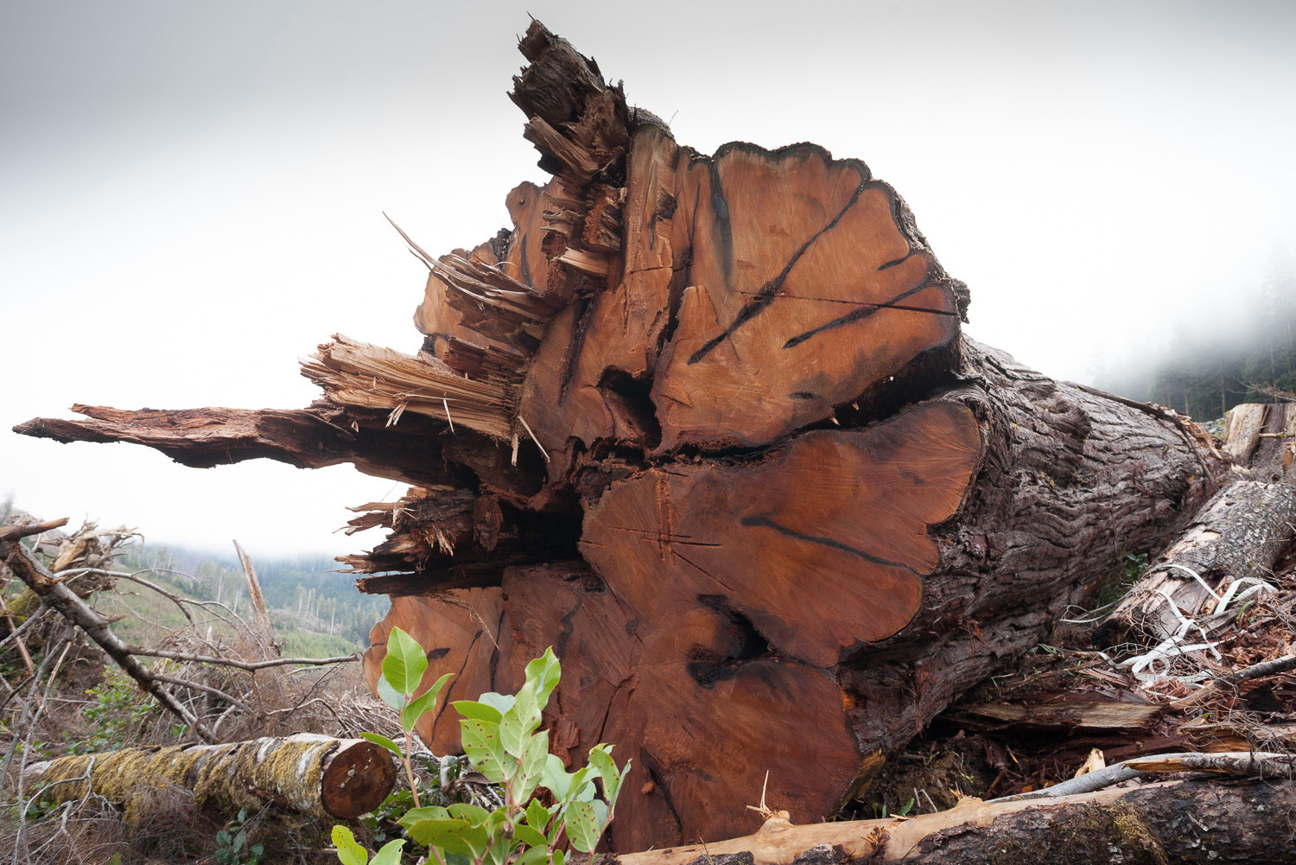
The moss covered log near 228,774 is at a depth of 3.03 m.
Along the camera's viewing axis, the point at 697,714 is 2.40 m out.
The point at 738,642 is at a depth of 2.37 m.
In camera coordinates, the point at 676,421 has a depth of 2.45 m.
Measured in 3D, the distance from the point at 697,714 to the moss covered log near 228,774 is 2.03 m.
